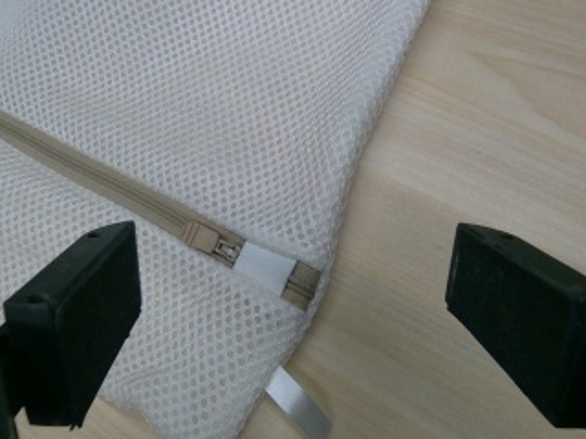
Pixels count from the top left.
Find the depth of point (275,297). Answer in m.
0.164 m

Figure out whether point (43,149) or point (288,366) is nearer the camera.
point (288,366)

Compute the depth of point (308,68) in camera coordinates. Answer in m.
0.190 m

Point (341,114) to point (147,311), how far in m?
0.122 m

